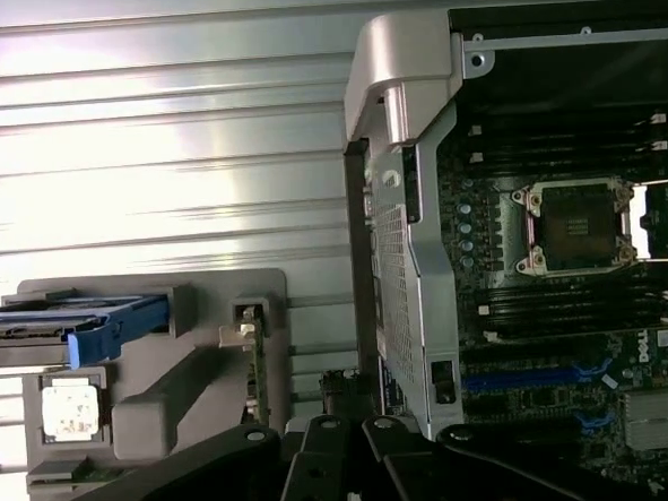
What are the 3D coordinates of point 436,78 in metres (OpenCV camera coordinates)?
(0.046, -0.077, 0.202)

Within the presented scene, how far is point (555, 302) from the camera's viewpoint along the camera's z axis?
0.354 meters

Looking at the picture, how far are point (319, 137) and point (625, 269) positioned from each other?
26.6 cm

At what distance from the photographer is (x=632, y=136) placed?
1.154 ft

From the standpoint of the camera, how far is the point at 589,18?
20.4cm

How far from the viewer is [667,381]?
0.361 metres

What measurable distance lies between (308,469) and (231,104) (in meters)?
0.332

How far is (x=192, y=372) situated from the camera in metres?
0.300

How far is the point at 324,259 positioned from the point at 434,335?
0.577ft

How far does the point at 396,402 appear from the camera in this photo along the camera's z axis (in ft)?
1.154

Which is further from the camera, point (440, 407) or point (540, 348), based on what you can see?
point (540, 348)

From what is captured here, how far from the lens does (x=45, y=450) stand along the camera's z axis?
349mm

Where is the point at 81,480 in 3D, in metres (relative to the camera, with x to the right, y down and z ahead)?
(-0.194, 0.177, 0.331)

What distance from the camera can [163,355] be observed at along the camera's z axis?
0.357 m

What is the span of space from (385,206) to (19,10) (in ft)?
1.132

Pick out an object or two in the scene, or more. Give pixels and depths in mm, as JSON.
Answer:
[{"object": "gpu", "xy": [253, 365], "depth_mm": 286}]

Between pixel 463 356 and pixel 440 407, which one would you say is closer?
pixel 440 407

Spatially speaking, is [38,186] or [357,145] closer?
[357,145]
